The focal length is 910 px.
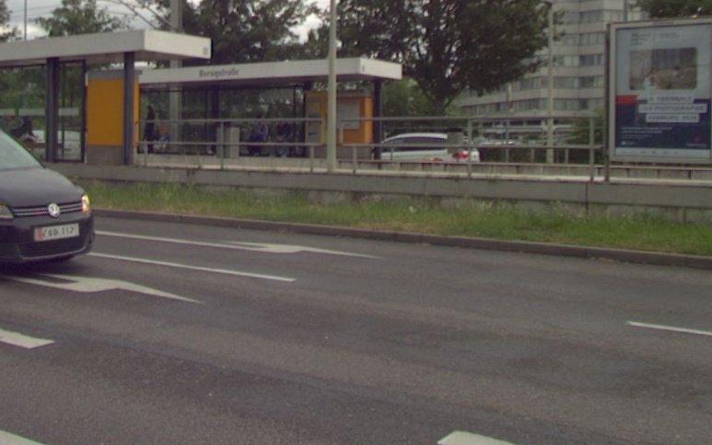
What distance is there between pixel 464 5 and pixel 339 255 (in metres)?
30.3

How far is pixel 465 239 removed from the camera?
11.8 m

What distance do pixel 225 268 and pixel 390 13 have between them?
2945 centimetres

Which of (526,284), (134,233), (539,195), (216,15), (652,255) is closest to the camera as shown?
(526,284)

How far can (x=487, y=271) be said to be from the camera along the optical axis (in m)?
9.82

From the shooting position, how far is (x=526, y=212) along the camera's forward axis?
13.8 meters

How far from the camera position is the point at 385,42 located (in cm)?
3922

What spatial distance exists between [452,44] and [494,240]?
1107 inches

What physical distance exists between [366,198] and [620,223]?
4304 millimetres

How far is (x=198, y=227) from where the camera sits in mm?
13524

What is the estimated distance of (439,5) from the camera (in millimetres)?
38666

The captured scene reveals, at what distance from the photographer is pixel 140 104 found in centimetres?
1861

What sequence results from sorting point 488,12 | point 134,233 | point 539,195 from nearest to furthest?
point 134,233, point 539,195, point 488,12

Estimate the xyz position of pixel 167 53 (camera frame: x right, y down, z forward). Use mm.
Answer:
(-3780, -3299, 18015)

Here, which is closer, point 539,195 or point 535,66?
point 539,195

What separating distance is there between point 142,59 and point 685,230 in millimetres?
11738

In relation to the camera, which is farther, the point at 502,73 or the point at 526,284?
the point at 502,73

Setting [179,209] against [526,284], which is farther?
[179,209]

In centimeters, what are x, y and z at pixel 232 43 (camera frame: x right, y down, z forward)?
(-583, -832, 4324)

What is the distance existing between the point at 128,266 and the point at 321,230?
373cm

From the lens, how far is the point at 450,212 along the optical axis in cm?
1405

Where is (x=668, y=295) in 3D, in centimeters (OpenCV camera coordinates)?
(259, 57, 864)

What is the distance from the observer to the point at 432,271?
9892mm
